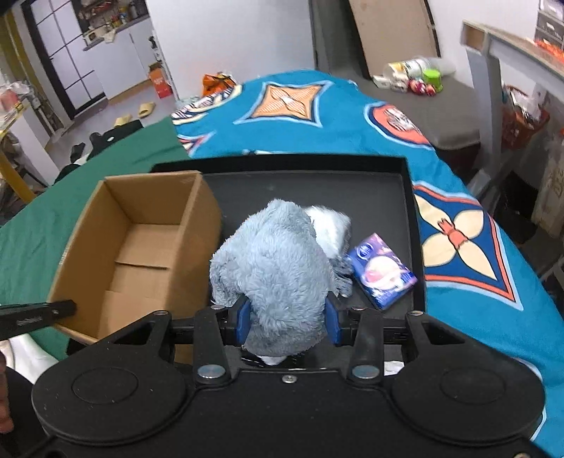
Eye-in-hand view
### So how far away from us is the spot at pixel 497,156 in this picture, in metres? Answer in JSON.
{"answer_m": 0.455}

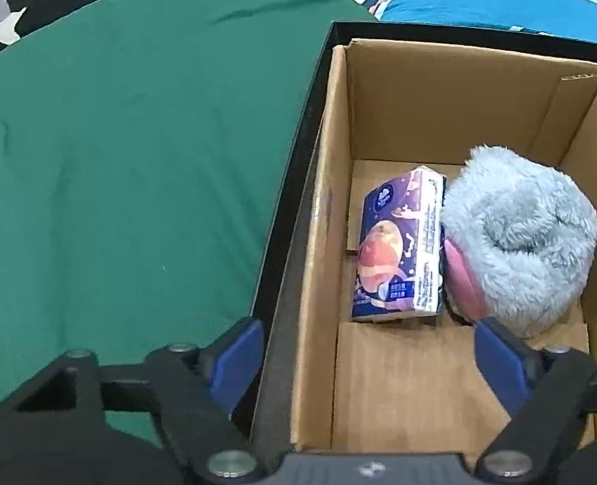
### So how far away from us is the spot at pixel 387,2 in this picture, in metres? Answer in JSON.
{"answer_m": 0.421}

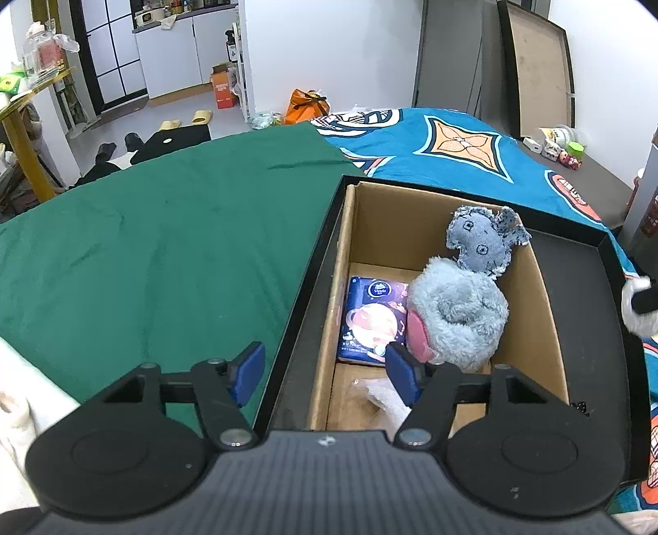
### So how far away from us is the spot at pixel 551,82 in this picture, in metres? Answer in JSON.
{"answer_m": 0.606}

